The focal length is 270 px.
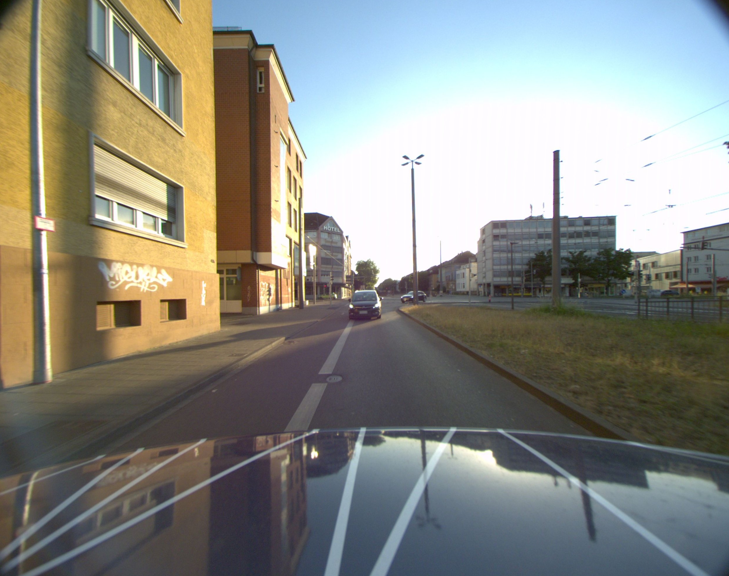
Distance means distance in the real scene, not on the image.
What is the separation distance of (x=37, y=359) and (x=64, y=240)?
2.16 m

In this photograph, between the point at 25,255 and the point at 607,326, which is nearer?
the point at 25,255

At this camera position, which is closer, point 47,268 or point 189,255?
point 47,268

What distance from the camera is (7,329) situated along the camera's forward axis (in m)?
4.02

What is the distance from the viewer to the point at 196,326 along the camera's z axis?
8.48 metres

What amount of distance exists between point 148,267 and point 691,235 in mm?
103519

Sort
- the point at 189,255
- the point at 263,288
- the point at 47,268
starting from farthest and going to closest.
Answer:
the point at 263,288 > the point at 189,255 > the point at 47,268

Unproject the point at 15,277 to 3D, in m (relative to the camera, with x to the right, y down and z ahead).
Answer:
(-5.45, -0.17, 4.14)

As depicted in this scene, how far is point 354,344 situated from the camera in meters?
8.46

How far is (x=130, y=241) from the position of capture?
6.22 m

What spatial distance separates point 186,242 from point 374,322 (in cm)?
896

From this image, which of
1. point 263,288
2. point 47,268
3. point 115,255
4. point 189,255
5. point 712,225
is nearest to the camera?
point 47,268

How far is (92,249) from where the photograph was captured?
5374mm

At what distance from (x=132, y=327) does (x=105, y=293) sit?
1126 millimetres

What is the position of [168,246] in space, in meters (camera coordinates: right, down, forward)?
(-5.40, -1.14, 7.35)

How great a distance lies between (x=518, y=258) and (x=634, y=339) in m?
68.4

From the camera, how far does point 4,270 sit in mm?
4016

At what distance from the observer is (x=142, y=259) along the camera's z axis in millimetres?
6546

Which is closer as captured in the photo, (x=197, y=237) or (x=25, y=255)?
(x=25, y=255)

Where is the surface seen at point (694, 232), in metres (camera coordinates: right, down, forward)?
(79.13, -13.32, 64.51)

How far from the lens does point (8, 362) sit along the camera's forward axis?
4004mm

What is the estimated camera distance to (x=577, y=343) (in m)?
7.59

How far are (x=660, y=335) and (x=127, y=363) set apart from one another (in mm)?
13776
